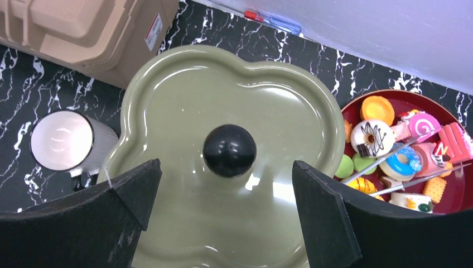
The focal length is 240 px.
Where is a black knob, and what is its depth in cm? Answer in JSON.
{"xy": [229, 150], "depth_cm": 12.5}
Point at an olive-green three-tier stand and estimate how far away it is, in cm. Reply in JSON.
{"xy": [184, 95], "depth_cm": 19.8}
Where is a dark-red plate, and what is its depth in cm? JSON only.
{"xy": [404, 97], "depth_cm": 46.4}
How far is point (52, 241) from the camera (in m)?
0.061
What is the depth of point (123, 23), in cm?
28.1
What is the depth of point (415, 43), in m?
0.432
